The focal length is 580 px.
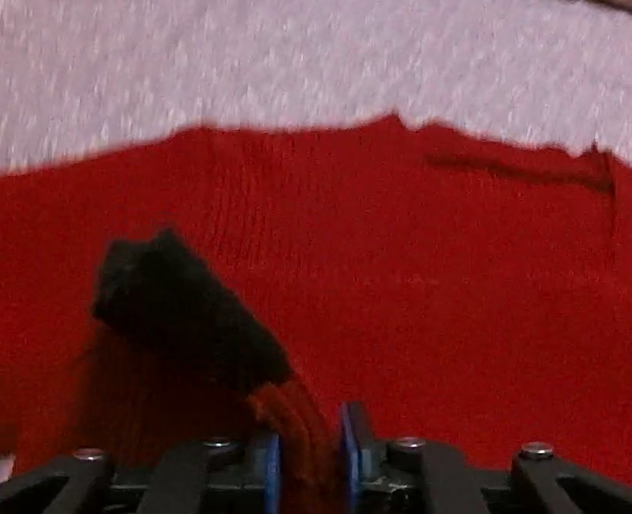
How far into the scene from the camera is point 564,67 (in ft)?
1.606

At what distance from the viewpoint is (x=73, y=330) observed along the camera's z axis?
0.199 meters

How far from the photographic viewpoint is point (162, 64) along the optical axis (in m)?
0.395

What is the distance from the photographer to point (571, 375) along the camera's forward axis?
0.211 meters

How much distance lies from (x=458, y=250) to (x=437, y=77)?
212 mm

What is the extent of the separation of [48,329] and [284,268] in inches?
3.87

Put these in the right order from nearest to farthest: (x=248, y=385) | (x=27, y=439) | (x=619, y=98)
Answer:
1. (x=248, y=385)
2. (x=27, y=439)
3. (x=619, y=98)

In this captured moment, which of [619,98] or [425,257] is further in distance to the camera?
[619,98]

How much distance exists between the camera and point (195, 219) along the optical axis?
0.254 metres

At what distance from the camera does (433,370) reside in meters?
0.208

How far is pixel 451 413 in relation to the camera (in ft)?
0.647

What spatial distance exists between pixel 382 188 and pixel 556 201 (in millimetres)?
107

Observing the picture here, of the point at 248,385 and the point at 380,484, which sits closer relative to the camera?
the point at 380,484

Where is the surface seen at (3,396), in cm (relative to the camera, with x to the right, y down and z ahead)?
(-10.8, 4.7, 17.6)

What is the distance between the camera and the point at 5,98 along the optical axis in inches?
13.50

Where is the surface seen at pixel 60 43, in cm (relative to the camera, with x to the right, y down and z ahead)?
(-20.4, -17.3, 41.2)

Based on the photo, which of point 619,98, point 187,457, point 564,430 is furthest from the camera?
point 619,98

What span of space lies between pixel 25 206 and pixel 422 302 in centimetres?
17.7

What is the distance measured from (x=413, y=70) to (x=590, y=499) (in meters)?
0.397

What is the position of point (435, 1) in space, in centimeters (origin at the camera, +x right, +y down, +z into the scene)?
(12.4, -26.7, 55.6)

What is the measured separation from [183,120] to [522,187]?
8.05 inches

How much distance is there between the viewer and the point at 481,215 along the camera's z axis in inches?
11.57

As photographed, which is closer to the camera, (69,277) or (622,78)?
(69,277)
